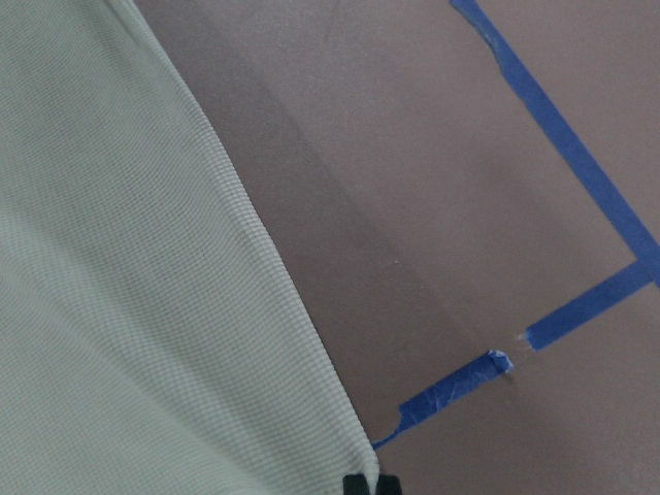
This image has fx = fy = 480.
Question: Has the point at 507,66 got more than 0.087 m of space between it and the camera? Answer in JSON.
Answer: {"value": true}

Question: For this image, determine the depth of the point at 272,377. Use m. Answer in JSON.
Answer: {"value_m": 0.171}

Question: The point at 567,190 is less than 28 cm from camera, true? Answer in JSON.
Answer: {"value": true}

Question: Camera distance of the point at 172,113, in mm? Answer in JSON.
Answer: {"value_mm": 204}

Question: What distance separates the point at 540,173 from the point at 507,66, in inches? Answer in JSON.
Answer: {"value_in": 1.9}

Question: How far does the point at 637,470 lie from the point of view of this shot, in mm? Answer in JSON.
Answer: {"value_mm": 180}

